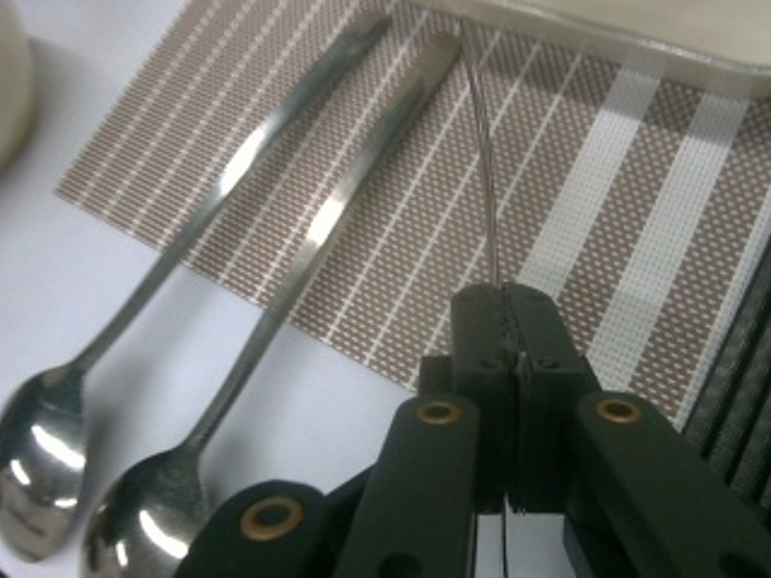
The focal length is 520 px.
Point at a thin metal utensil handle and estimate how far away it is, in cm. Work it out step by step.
Pixel: (418, 87)
Edges: (186, 444), (451, 36)
Size in pixels = √((451 − 186)² + (444 − 36)²) = 487 px
Real size ≈ 13.1 cm
Distance from the camera = focal length × real size ÷ size in pixels = 520 × 13.1 ÷ 487 = 14.0 cm
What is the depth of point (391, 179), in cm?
14.6
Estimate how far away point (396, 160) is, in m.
0.148
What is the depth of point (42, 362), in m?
0.151
